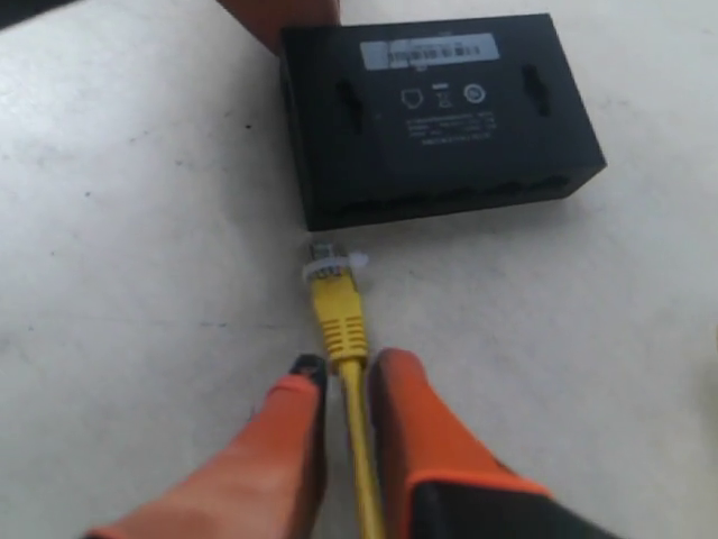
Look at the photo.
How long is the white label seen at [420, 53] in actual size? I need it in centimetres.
4.0 centimetres

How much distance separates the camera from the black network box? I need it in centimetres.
15.0 centimetres

